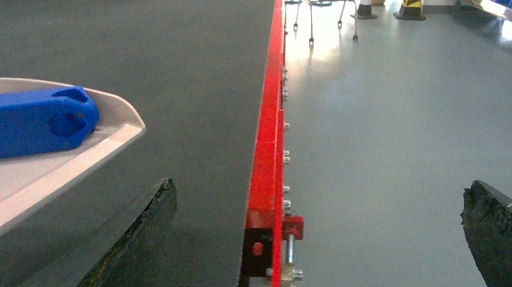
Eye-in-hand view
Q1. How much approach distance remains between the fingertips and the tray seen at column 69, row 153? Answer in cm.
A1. 14.8 cm.

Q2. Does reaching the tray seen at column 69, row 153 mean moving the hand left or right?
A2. Left.

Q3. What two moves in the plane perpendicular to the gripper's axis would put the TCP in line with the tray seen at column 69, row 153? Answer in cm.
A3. 18.8 cm to the left, then 10.1 cm down.

